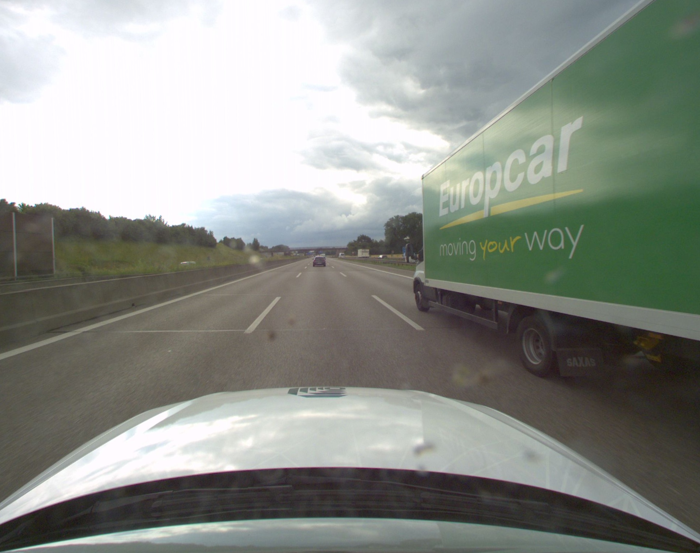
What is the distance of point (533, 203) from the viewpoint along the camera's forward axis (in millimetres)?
4236

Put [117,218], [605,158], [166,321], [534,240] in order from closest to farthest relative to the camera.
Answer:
[605,158], [534,240], [166,321], [117,218]

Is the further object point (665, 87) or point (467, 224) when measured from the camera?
point (467, 224)

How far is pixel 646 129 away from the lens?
9.34 feet

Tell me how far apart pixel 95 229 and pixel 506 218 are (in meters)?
74.9

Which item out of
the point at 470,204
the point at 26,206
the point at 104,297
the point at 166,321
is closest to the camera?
the point at 470,204

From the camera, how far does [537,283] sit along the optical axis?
424 cm

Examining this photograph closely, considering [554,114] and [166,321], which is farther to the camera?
[166,321]

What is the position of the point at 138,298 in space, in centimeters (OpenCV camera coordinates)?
(-677, 70, 1059)

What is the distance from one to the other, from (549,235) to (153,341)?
6.33 metres

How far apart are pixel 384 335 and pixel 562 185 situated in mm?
3923

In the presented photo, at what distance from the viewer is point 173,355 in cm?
529

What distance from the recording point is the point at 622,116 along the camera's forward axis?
3.05 metres

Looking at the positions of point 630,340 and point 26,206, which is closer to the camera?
point 630,340

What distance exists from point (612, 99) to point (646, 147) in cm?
56

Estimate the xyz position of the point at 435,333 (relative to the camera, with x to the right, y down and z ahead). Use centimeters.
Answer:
(157, 104, 697)

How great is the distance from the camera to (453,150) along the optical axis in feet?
20.5

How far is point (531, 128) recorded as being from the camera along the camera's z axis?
165 inches

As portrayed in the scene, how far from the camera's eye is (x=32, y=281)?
108ft

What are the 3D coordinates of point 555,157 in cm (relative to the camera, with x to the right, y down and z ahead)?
(208, -122, 381)

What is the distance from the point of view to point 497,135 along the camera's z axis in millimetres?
4914

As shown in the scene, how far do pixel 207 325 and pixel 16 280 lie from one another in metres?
38.0

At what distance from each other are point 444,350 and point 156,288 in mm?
10516
